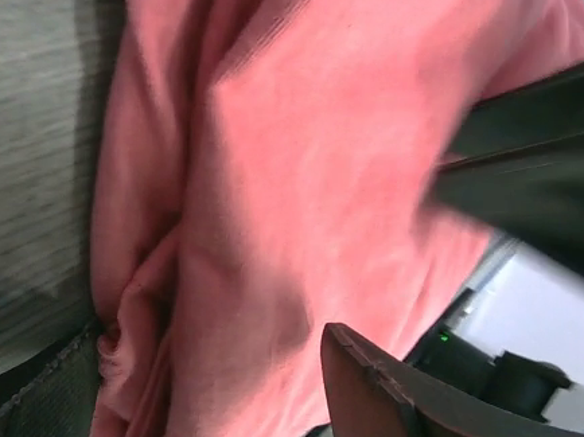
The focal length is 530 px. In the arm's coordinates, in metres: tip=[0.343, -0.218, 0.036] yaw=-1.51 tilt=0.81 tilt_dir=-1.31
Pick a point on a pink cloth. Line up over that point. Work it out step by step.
Pink cloth: at (300, 71)
Going straight down, the gripper lands at: (214, 321)
Gap right in the image ≈ 0.026 m
Gap up in the image ≈ 0.066 m
Image right, in the arm's axes = (cos(yaw), sin(yaw)) = (cos(-1.51), sin(-1.51)) = (0.061, -0.998)
Image up, in the arm's axes = (-sin(yaw), cos(yaw)) = (0.998, 0.061)
Move = gap right × image right + gap up × image up = 0.026 × (0.061, -0.998) + 0.066 × (0.998, 0.061) = (0.067, -0.022) m
New position = tip + move = (0.343, -0.218) + (0.067, -0.022) = (0.410, -0.240) m
Distance to move = √(0.067² + (-0.022)²) = 0.071 m
Lined up already (within 0.02 m)? 0.071 ≥ 0.02, so no
